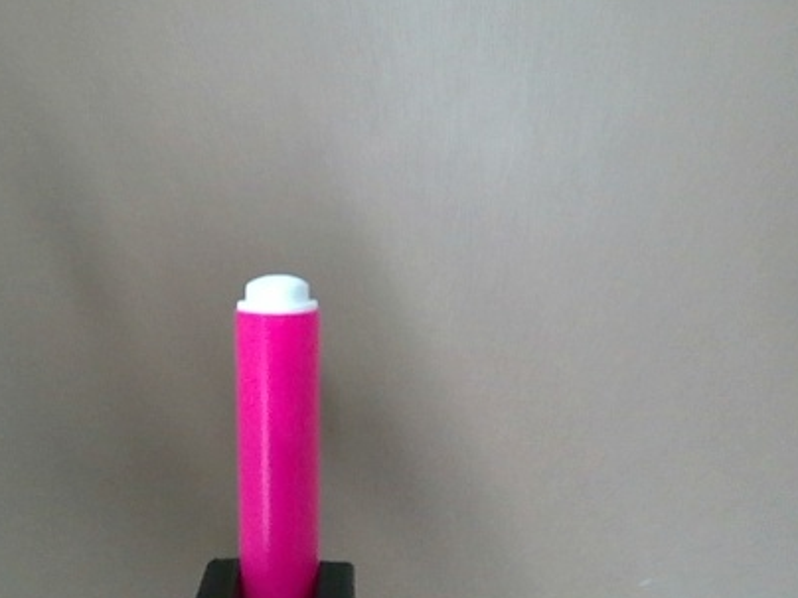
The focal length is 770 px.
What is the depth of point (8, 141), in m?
0.28
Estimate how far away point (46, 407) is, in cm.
29.7
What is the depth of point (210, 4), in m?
0.27
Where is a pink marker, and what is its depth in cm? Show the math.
Location: (277, 314)
Edges: (241, 528), (317, 528)
Apparent size = 317 - 241 = 76 px
Actual size ≈ 1.4 cm
Distance = focal length · actual size / apparent size = 770 · 1.4 / 76 = 14.2 cm
